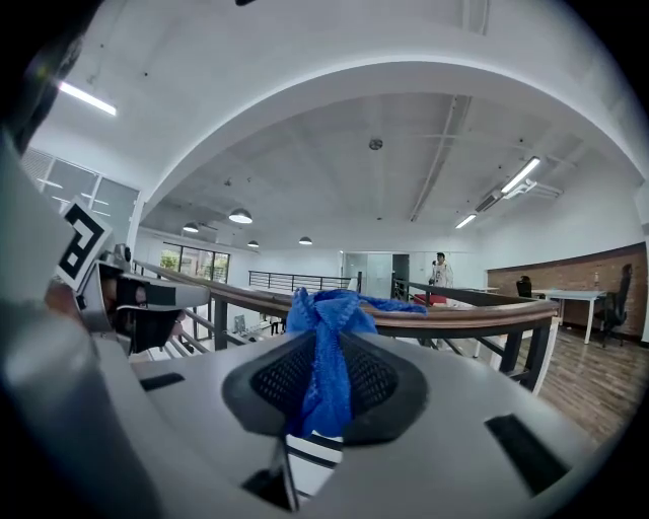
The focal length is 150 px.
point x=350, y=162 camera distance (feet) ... 10.6
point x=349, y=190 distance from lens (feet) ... 14.5
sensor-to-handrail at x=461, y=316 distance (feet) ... 1.0
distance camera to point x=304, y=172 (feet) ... 12.1
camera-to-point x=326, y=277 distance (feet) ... 22.9
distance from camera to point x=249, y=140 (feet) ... 8.2
